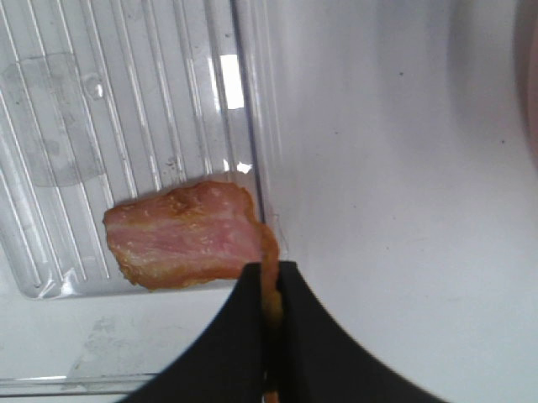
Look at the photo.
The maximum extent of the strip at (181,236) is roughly 6.5cm.
